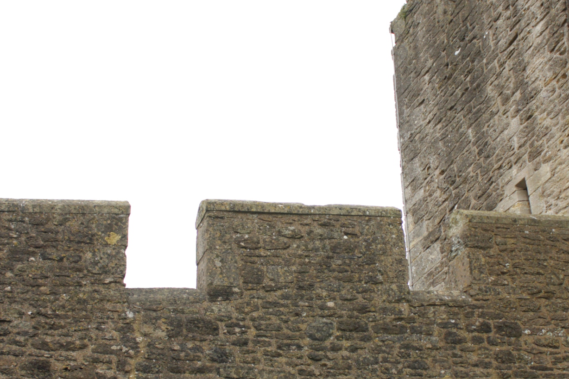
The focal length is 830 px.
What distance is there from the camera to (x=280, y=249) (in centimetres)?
626

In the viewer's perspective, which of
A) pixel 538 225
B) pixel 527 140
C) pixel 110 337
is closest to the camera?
pixel 110 337

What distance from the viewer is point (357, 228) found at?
648cm

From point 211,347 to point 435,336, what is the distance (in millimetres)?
1680

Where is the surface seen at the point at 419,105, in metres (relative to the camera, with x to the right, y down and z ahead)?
(1.74, -1.07, 10.69)

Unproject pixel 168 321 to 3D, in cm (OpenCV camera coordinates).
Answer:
(-82, 94, 584)

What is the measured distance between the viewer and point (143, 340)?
573 centimetres

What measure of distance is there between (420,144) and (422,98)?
594 millimetres

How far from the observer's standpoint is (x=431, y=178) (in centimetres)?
1024

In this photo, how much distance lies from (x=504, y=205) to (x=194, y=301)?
4.11 m

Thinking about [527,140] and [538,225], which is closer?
[538,225]

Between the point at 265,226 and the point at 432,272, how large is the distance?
12.6 ft

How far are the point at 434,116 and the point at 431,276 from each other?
2077 mm

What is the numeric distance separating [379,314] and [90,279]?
6.96 feet

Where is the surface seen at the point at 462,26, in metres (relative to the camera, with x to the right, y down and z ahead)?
(2.12, -1.94, 9.95)

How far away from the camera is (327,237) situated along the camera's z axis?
6.39 metres

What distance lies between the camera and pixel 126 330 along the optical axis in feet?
18.8

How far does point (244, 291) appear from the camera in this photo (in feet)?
19.8

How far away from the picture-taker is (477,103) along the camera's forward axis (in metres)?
9.45

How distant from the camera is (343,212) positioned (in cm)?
651

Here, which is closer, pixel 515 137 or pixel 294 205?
pixel 294 205

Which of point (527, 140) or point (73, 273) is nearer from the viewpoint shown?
point (73, 273)

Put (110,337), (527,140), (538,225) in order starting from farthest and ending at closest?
(527,140) → (538,225) → (110,337)
